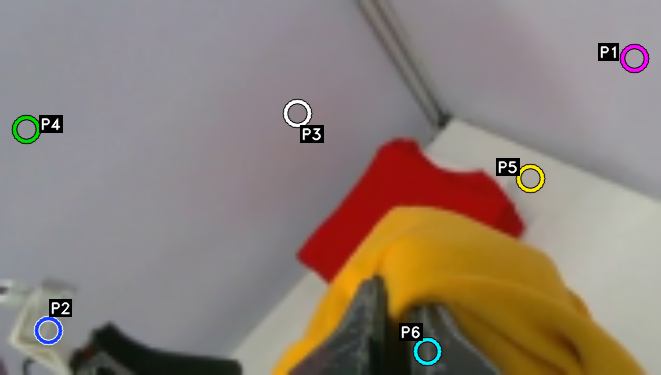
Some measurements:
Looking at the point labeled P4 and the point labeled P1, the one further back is the point labeled P4.
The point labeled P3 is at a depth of 0.885 m.
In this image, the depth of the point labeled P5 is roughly 0.789 m.
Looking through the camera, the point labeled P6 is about 0.096 m away.
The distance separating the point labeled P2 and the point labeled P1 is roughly 0.533 m.
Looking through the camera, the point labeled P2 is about 0.461 m away.
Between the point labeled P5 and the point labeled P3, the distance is 0.334 m.
